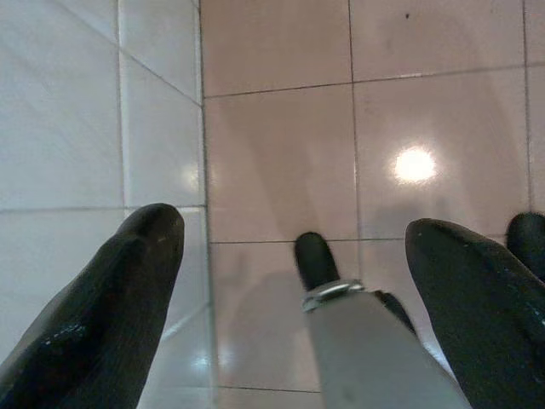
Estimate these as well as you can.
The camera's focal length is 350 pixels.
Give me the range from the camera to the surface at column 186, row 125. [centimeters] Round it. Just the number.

58

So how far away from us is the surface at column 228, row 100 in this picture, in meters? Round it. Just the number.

0.66

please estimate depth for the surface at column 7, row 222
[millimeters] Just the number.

257

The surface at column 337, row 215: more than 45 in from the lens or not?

No

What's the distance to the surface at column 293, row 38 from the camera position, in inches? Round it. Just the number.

25

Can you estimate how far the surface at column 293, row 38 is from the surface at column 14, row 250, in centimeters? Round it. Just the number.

56

